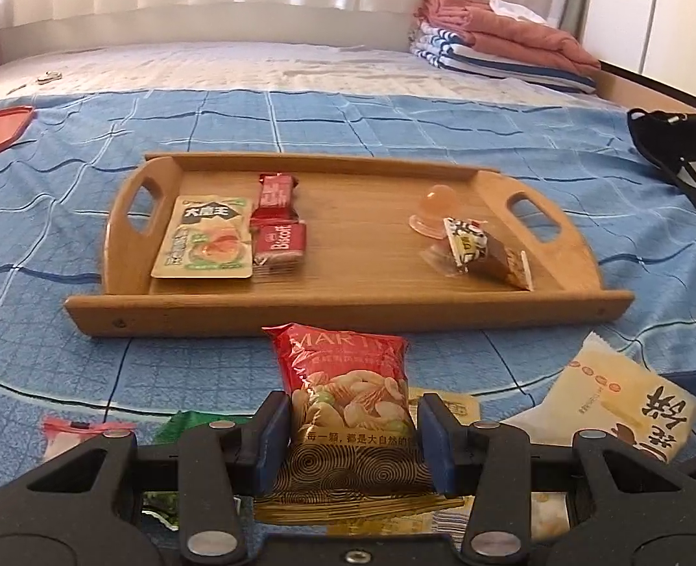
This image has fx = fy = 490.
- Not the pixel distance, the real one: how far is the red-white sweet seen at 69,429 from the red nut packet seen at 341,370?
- 13.5 centimetres
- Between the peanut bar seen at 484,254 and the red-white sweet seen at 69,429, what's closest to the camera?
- the red-white sweet
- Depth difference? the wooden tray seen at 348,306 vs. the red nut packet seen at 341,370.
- 11.5 centimetres
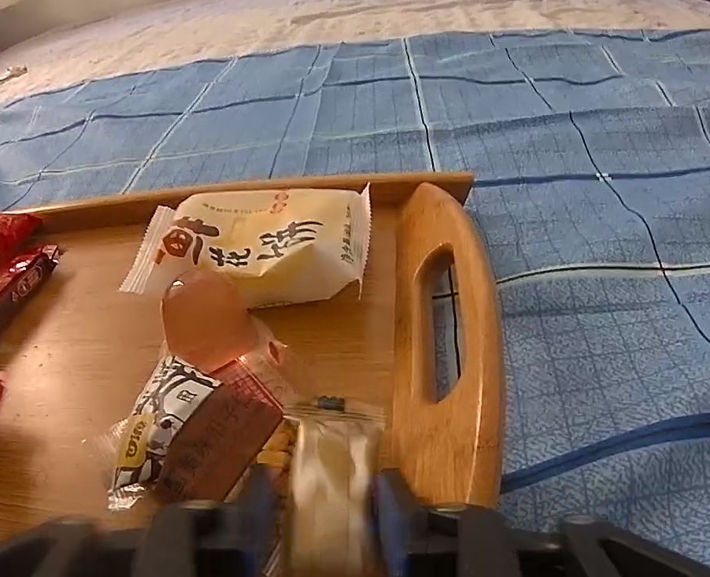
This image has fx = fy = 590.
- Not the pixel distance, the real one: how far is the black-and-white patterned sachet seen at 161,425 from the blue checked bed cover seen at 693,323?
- 21.6 centimetres
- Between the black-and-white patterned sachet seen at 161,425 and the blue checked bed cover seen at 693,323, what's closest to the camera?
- the black-and-white patterned sachet
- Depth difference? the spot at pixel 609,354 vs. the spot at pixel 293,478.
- 5.0 centimetres
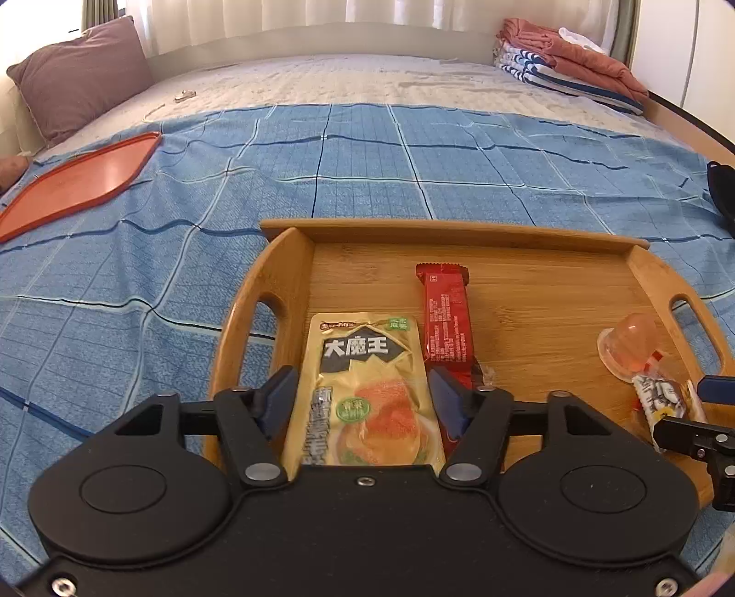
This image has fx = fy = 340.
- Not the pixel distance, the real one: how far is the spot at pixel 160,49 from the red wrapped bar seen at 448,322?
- 165.8 centimetres
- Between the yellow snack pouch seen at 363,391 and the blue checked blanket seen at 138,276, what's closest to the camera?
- the yellow snack pouch
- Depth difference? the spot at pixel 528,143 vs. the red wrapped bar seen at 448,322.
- 28.0 centimetres
